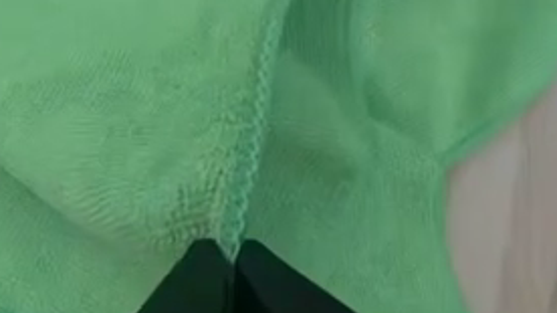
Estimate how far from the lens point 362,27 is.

about 257 millimetres

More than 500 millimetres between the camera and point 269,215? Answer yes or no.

no

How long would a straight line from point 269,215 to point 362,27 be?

about 81 millimetres

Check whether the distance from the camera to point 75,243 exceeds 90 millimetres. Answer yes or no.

yes

